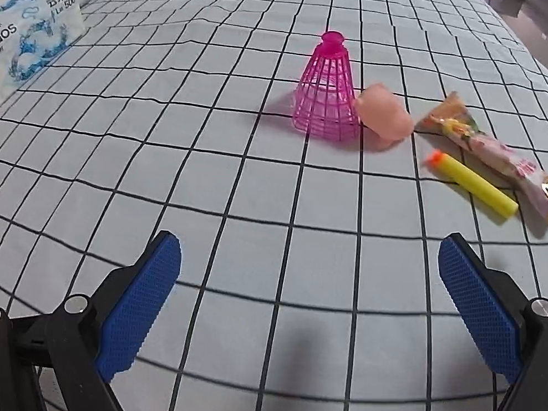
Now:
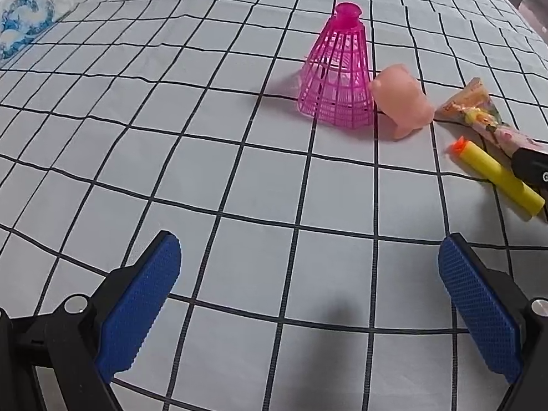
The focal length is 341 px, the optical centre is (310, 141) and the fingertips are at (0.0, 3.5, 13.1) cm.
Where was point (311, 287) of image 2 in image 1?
[303, 276]
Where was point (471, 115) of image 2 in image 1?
[447, 126]
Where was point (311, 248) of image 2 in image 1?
[303, 243]
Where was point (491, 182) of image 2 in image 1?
[466, 186]
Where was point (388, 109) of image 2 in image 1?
[371, 123]
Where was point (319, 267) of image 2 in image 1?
[310, 259]
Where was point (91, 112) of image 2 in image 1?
[109, 130]
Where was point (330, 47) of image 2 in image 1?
[318, 71]
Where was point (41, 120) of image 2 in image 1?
[63, 137]
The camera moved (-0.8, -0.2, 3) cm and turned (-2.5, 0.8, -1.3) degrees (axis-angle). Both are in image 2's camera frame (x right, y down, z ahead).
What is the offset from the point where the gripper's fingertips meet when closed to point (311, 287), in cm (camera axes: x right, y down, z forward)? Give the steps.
Match in image 1: (303, 276)
Lens distortion: small
With the camera's turn undone = (303, 276) rotated by (2.5, -0.8, 1.3) degrees = (296, 259)
Parallax in y = 259 - 287 = -28 px
Pixels from centre = 259 - 141 = 118 px
Depth = (focal length × move down - pixels from centre × move ahead) / parallax = (341 × (-0.2) - 118 × 3) / (-28) = (-68.2 - 354) / (-28) = -422.2 / (-28) = 15.1 cm
Right of the camera ≈ 0.0 cm
Down from the camera ≈ 6.9 cm
From the fingertips = (right, down, depth) - fingertips = (0.0, 6.9, 15.1) - (0.0, 3.5, 13.1) = (0.0, 3.4, 2.0) cm
Between the fingers? no
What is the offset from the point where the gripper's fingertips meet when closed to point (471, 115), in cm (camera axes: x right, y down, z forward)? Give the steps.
Match in image 1: (447, 126)
Lens distortion: too large to triangulate
Estimated depth ≈ 20.9 cm
Right of the camera ≈ 10.7 cm
Down from the camera ≈ -1.8 cm
From the fingertips = (right, down, depth) - fingertips = (10.7, -1.8, 20.9) - (0.0, 3.5, 13.1) = (10.7, -5.3, 7.8) cm
Between the fingers? no
